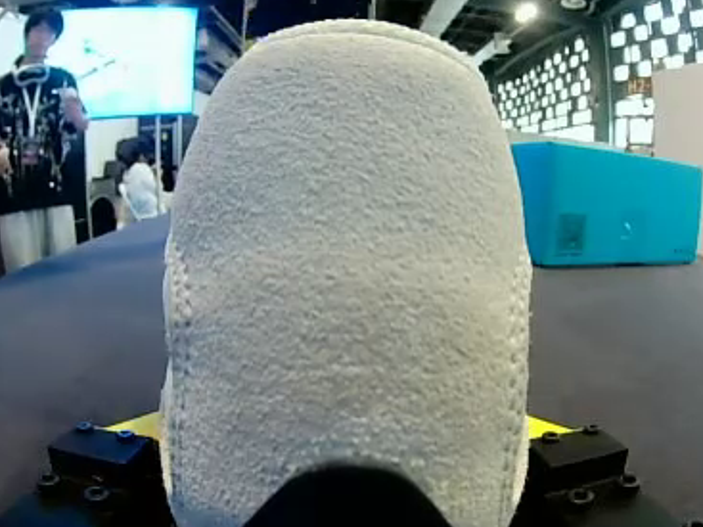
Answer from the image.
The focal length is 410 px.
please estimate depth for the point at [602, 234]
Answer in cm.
41.4

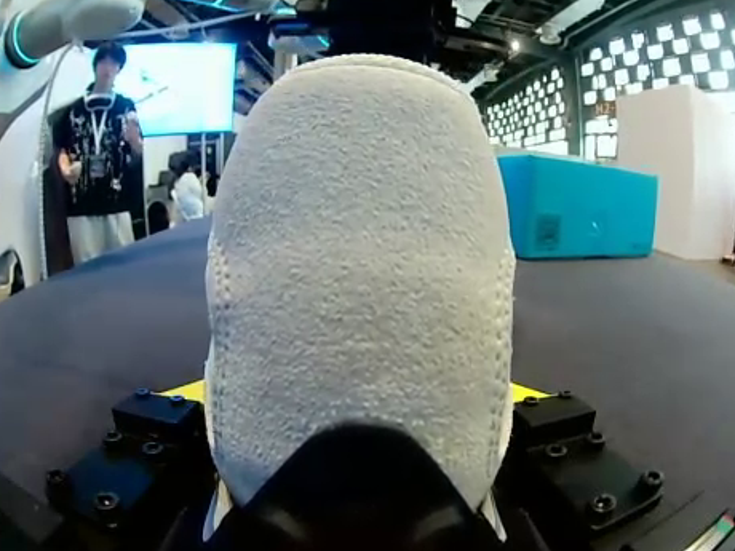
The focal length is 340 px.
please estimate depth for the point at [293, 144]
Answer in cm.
6.1

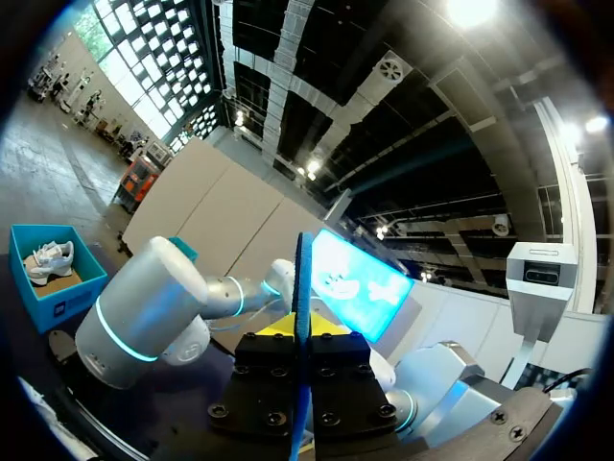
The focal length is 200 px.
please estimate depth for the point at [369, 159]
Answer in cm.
616.2

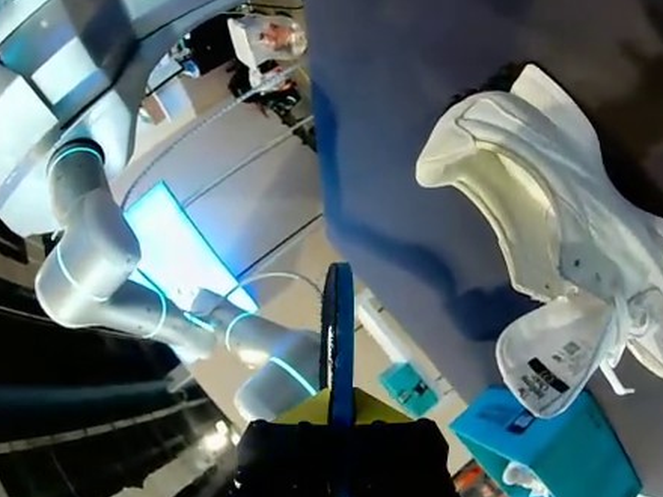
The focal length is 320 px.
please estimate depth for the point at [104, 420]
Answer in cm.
362.1

